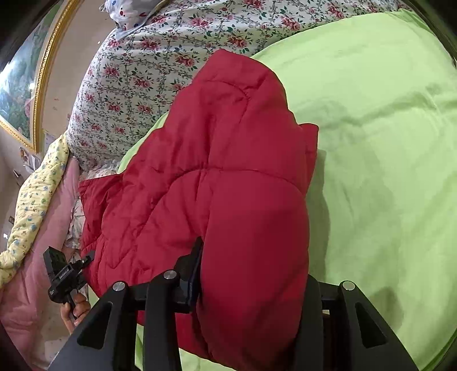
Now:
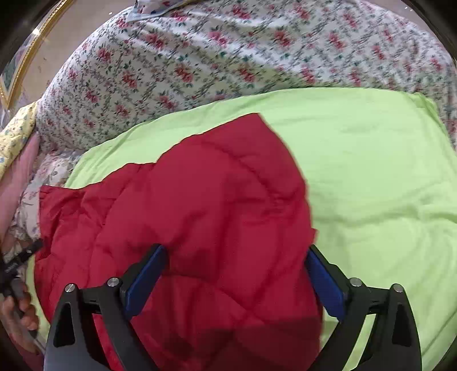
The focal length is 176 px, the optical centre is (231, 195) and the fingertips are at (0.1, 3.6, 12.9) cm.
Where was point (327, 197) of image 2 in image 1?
[332, 107]
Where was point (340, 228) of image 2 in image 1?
[350, 128]
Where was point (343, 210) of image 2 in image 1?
[349, 113]
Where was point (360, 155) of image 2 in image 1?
[356, 69]
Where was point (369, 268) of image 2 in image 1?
[392, 160]
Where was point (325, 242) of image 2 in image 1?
[338, 142]
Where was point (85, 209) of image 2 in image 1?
[127, 180]
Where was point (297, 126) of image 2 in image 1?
[293, 65]
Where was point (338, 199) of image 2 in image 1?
[342, 107]
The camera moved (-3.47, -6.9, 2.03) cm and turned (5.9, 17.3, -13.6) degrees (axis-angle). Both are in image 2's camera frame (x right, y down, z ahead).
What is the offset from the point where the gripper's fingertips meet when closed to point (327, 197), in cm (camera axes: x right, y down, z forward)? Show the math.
In image 1: (332, 107)
Lens distortion: too large to triangulate
Depth ~ 20.6 cm
Right of the camera ~ 12.6 cm
Down from the camera ~ 0.3 cm
From the fingertips = (right, down, depth) - fingertips = (12.6, 0.3, 20.6) - (0.1, 3.6, 12.9) = (12.5, -3.3, 7.7) cm
Between the fingers? no
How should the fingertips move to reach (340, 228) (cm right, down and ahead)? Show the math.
In image 1: (350, 128)
Lens distortion: too large to triangulate
Depth ~ 17.7 cm
Right of the camera ~ 12.9 cm
Down from the camera ~ 4.0 cm
From the fingertips = (right, down, depth) - fingertips = (12.9, 4.0, 17.7) - (0.1, 3.6, 12.9) = (12.8, 0.4, 4.8) cm
Between the fingers? no
